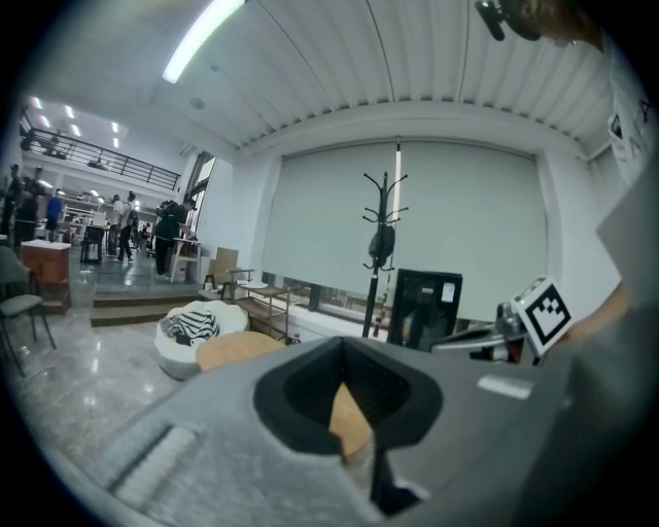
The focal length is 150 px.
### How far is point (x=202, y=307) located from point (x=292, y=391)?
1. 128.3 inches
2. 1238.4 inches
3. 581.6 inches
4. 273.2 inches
1.

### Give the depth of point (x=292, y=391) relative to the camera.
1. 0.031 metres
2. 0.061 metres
2.

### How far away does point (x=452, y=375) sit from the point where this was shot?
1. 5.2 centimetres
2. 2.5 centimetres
1.

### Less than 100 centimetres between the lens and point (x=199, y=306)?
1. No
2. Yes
1.

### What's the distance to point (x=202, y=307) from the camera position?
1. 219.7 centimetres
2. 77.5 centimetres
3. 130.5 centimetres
1.

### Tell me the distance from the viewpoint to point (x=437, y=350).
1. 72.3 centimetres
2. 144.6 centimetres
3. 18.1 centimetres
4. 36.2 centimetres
3.

